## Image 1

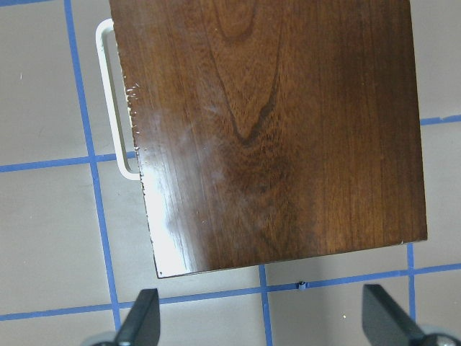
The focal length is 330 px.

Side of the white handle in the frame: left.
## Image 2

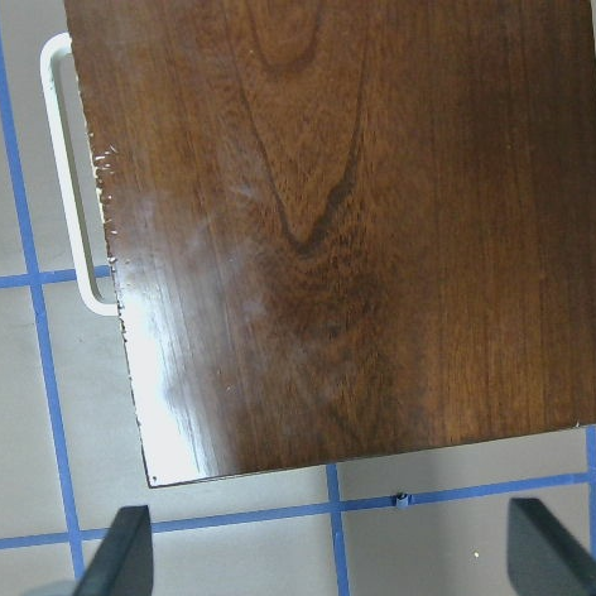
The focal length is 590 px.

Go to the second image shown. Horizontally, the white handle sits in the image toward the left.
